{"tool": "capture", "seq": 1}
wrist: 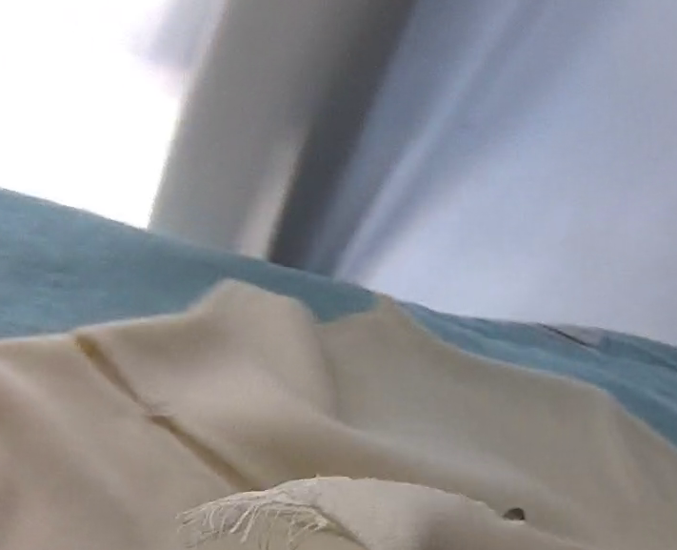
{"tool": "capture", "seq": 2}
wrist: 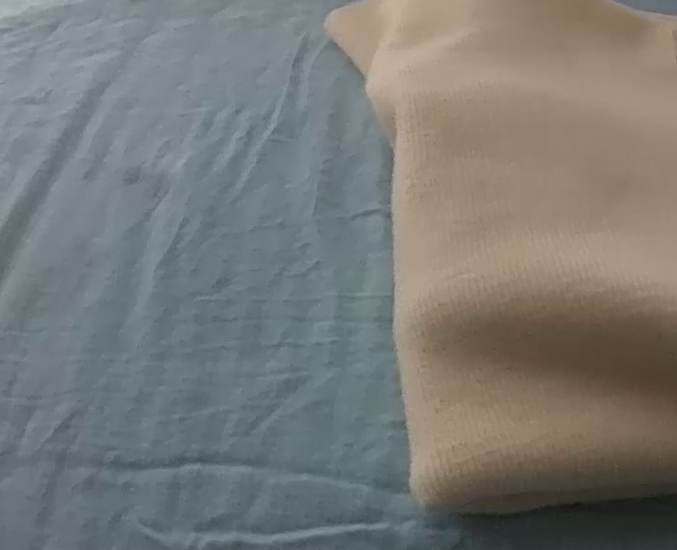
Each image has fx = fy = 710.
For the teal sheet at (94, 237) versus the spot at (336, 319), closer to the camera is the spot at (336, 319).
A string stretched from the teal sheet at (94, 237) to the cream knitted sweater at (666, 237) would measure 0.217 m.
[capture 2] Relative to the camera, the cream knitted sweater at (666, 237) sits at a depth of 0.192 m.
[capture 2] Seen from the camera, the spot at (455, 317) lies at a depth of 0.191 m.
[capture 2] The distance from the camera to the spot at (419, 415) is 0.190 m.
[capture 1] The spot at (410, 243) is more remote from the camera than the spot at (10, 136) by 0.093 m.
